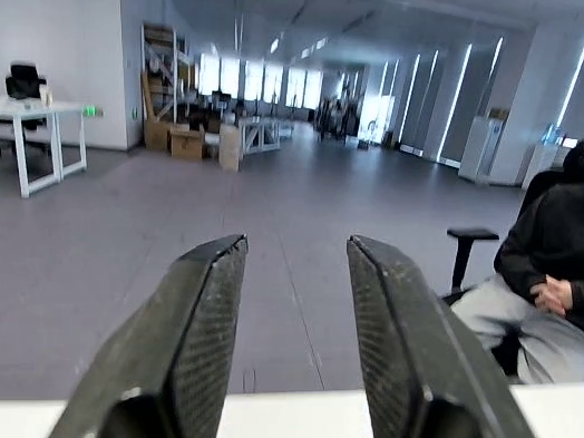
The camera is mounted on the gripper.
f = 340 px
Taking depth into account, the point at (156, 300) and the point at (222, 266) are 16 millimeters apart.
By my estimate, the point at (222, 266) is 77 millimeters from the camera.
Checking the point at (156, 300) against the point at (506, 274), the farther from the camera turns out to be the point at (506, 274).
Of the point at (188, 321) and the point at (550, 301), the one nearer the lens is the point at (188, 321).
